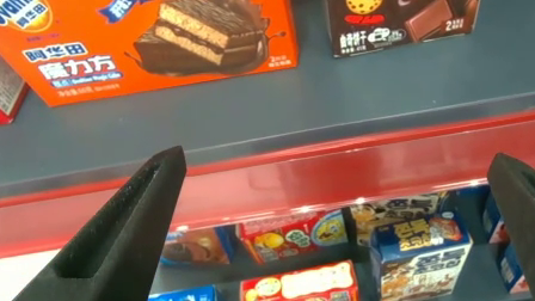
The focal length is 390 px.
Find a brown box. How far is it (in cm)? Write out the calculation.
Pixel: (397, 6)
Edges: (327, 11), (477, 11)
Span in the image = 477 - 327 = 150 px
Actual span ≈ 9.3 cm
Distance = focal length × actual span / span in the image = 390 × 9.3 / 150 = 24.2 cm
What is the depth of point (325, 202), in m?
0.235
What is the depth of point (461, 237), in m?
0.444
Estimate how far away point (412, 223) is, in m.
0.463
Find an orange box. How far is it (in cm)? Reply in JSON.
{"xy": [105, 32], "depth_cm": 22.2}
